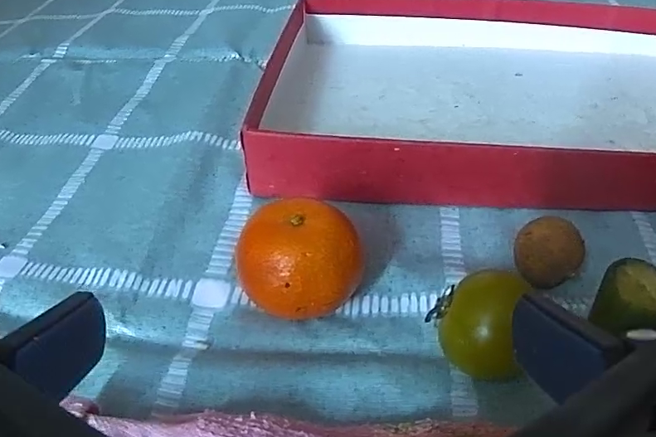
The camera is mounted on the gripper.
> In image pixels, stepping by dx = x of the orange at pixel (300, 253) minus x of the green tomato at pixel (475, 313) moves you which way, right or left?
Left.
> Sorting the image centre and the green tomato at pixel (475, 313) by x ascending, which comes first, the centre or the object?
The centre.
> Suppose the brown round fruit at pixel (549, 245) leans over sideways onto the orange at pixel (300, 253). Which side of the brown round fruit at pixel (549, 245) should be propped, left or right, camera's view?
Left.
